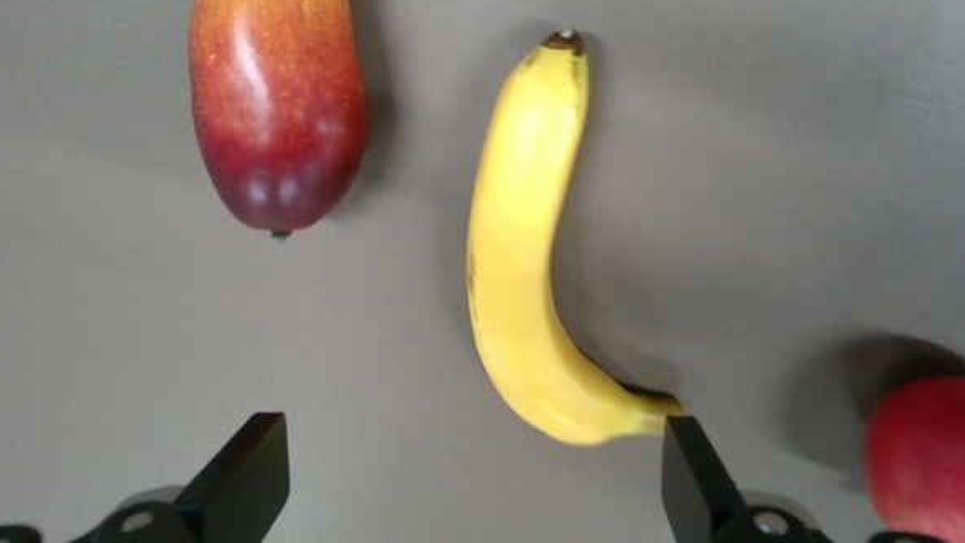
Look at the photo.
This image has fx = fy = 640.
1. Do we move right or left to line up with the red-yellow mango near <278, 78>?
left
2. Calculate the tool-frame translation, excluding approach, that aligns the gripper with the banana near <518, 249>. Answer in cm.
right: 1.2 cm, then up: 3.8 cm
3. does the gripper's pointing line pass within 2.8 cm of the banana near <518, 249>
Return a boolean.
false
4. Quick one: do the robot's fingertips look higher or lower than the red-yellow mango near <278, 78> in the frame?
lower
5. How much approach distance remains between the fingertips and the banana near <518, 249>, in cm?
approximately 9.4 cm
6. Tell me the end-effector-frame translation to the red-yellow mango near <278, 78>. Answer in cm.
left: 7.5 cm, then up: 10.3 cm, then forward: 7.3 cm
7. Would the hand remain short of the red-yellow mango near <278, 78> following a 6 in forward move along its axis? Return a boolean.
false
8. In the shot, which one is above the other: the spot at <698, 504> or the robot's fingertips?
the robot's fingertips
